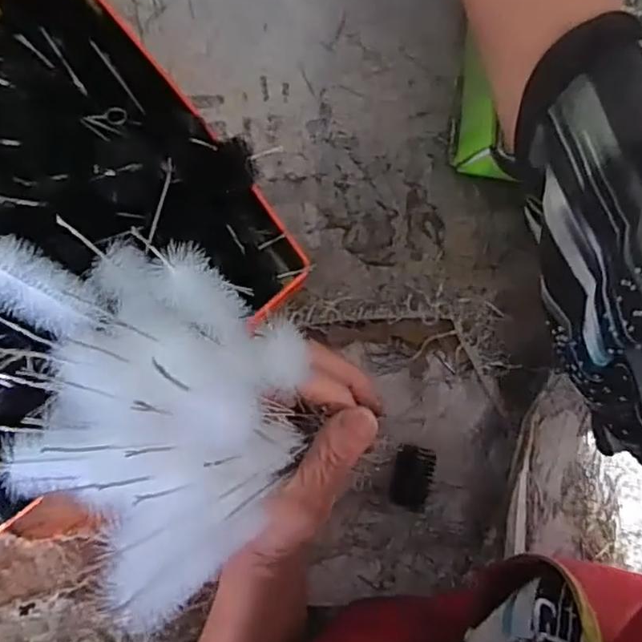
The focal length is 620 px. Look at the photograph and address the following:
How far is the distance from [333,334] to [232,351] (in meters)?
0.187

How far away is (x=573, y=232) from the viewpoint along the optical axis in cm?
27.1

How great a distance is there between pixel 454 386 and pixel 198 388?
24.7 cm

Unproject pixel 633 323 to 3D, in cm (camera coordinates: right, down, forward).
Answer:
(11.5, 0.1, 22.3)

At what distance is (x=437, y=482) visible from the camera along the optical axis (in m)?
0.408

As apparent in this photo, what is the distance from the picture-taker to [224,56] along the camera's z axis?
0.388 metres

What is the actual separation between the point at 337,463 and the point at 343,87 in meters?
0.247

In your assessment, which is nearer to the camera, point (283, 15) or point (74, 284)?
point (74, 284)

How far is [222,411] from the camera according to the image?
0.210 m

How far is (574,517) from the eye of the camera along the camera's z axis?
0.414 m

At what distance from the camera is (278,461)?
0.243 m

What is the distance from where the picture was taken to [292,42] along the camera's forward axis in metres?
0.393

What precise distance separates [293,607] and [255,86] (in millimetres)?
315

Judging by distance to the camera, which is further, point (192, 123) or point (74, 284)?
point (192, 123)

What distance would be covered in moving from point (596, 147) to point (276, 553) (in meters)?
0.244

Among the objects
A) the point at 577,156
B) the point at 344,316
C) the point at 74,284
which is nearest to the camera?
the point at 74,284

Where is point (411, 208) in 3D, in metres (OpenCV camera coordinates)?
(0.059, -0.073, 0.401)

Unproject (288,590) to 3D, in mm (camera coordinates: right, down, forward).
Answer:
(-18, 151, 341)

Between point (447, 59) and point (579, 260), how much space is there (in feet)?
0.661

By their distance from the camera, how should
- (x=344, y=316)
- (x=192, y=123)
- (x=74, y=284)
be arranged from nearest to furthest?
(x=74, y=284), (x=192, y=123), (x=344, y=316)

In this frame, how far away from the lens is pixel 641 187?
25.1 centimetres

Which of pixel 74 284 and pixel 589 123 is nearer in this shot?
pixel 74 284

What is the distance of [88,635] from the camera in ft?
1.213
